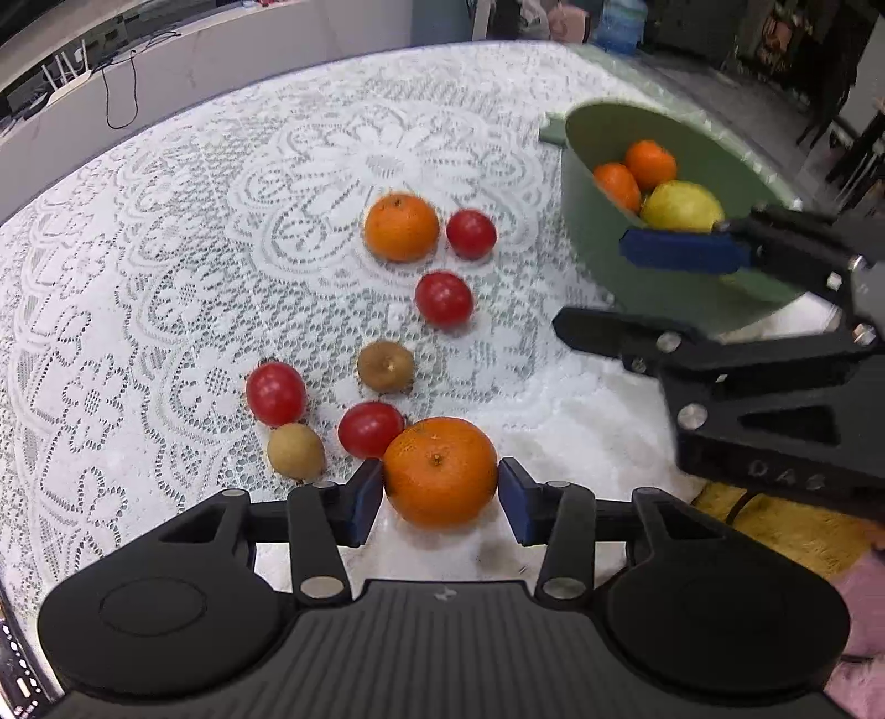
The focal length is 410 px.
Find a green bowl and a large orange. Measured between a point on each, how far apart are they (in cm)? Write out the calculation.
Green bowl: at (600, 130), depth ~ 25.5 cm
Large orange: at (441, 468), depth ~ 14.4 cm
Offset across the image ~ 24.3 cm
Depth offset = 25.5 - 14.4 = 11.1 cm
Distance = sqrt(offset across the image**2 + depth offset**2) = sqrt(24.3**2 + 11.1**2) = 26.7 cm
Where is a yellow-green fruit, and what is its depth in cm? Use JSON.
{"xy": [680, 206], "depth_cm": 23.6}
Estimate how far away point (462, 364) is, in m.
0.225
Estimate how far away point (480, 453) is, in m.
0.150
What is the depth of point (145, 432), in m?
0.188
